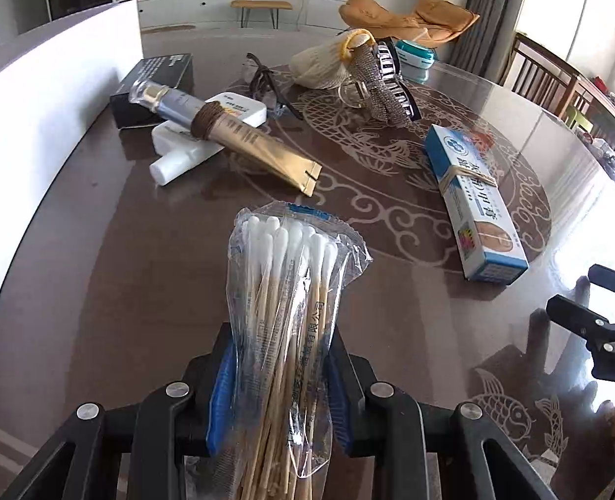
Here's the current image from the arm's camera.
**What is the depth value of pixel (191, 393)? Measure in centimeters. Answer in JSON.**
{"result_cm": 6.9}

**Distance between pixel (51, 105) and pixel (322, 273) please
Measure in centimeters. Answer in JSON.**
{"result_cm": 22.7}

**What's the distance to pixel (51, 105) from the camera position? Measure in centimeters. Answer in JSON.**
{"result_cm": 14.5}

**Q: distance between pixel (167, 277) and pixel (191, 393)? Measure in centimeters. Answer in JSON.**
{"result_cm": 8.6}

**Is pixel (322, 273) farther from the camera than pixel (225, 396), or is it the other way around? Answer in JSON.**
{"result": "pixel (322, 273)"}

**Which object, pixel (309, 419) or pixel (167, 277), has more distance to the camera? Answer in JSON.**
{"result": "pixel (167, 277)"}

**What depth does the camera see pixel (289, 476) at? Measure in centimeters. Answer in JSON.**
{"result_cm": 8.3}

